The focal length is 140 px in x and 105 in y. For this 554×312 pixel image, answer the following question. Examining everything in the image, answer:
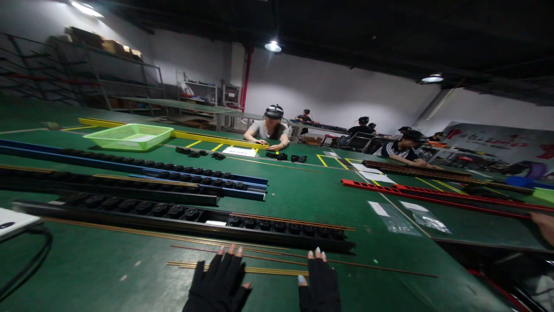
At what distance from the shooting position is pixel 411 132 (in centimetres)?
186.8

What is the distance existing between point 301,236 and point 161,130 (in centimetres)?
128.8

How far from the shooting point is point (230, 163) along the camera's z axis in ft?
2.750

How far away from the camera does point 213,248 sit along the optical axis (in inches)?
13.87

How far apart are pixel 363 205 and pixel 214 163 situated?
0.832 metres

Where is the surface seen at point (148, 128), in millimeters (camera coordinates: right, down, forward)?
(-1007, -273, 1029)

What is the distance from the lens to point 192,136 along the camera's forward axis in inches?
41.39

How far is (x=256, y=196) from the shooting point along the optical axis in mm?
541

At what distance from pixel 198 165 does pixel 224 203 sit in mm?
361

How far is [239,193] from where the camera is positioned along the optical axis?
52.8 centimetres

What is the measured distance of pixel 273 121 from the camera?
1442 millimetres

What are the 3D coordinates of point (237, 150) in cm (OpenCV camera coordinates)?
(-32.5, -4.4, 102.2)

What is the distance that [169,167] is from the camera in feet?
1.947

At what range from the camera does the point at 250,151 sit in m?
1.056

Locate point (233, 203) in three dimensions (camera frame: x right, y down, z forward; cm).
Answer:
(-17.7, 24.4, 51.1)
